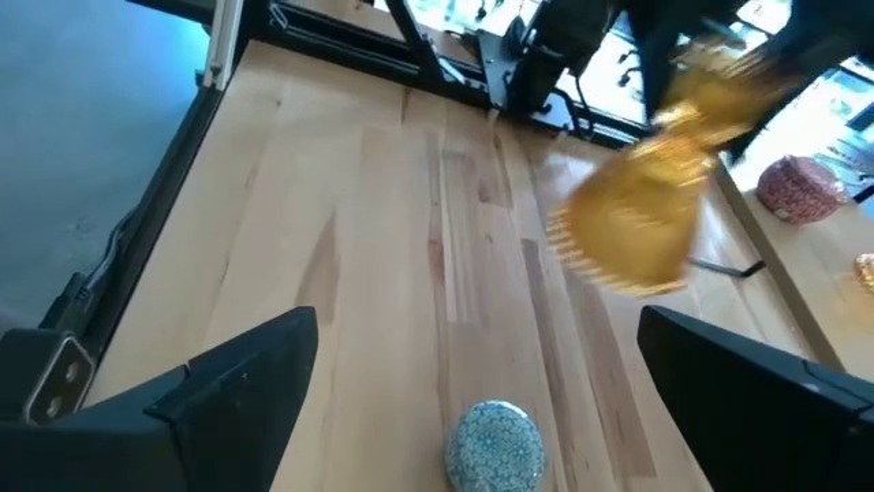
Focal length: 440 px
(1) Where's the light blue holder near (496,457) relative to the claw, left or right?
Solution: Right.
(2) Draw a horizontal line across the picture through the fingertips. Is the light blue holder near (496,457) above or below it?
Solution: Below.
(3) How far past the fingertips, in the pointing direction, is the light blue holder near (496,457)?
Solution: 11.7cm.
